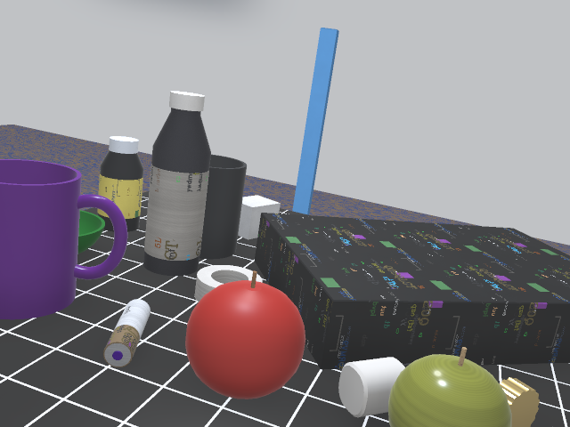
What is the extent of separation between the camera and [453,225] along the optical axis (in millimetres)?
626

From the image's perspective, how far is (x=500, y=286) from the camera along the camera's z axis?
45.1cm

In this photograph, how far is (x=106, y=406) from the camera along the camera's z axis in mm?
318

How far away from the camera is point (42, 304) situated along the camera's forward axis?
1.324ft

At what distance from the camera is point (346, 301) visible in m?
0.380

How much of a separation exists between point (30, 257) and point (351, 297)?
223 millimetres

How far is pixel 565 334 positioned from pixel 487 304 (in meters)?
0.085

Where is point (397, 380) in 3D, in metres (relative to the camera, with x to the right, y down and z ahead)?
(0.062, 0.092, 0.311)

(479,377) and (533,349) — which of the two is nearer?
(479,377)

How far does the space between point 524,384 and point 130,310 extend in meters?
0.261

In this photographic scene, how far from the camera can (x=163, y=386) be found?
1.132 feet

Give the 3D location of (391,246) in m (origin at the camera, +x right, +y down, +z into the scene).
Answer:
(0.097, 0.031, 0.513)

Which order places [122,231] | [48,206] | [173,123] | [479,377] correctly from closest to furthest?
[479,377], [48,206], [122,231], [173,123]

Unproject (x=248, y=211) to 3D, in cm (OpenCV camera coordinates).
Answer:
(-4.2, -0.3, 63.7)

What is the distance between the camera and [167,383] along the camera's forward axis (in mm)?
348

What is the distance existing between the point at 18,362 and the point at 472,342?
0.314 m

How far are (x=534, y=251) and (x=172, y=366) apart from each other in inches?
15.35

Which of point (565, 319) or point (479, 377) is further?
point (565, 319)

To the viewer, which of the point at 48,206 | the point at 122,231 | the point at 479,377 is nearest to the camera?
the point at 479,377

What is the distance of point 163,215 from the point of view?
496 millimetres

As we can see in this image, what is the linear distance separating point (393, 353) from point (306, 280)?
8.2 cm

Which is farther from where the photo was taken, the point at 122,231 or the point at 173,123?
the point at 173,123

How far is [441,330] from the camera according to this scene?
0.409 meters
